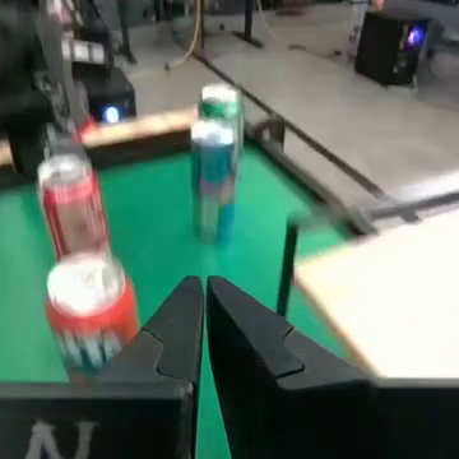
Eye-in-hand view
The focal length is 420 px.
<question>Suppose each object is pasted where the other one was. Is the red can at [69, 191] now to the right or left of the blue can at [214, 167]?</question>
<answer>Right</answer>
<question>After turning the image a quarter turn clockwise, would the blue can at [214, 167] sit above or below the red can at [69, 191]?</question>
<answer>Below</answer>
